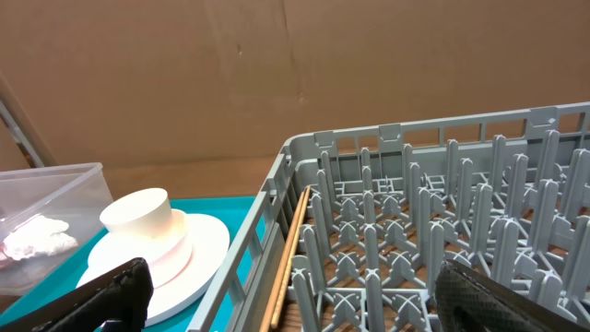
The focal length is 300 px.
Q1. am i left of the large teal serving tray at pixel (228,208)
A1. Nope

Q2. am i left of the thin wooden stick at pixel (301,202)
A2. Yep

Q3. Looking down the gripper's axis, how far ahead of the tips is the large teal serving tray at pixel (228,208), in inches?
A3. Close to 13.6 in.

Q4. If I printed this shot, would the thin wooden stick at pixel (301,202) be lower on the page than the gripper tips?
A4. Nope.

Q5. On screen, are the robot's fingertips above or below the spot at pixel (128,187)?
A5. The robot's fingertips appear below the spot at pixel (128,187) in the photo.

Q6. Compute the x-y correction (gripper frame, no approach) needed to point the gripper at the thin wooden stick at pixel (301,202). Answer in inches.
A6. The in-plane displacement from the gripper axis to the thin wooden stick at pixel (301,202) amounts to 0.5 in to the right and 6.2 in down.

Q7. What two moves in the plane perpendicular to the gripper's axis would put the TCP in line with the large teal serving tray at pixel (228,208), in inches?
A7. The gripper should go 4.2 in to the left and 7.8 in down.

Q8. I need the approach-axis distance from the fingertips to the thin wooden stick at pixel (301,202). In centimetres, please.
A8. The thin wooden stick at pixel (301,202): 30.0 cm.

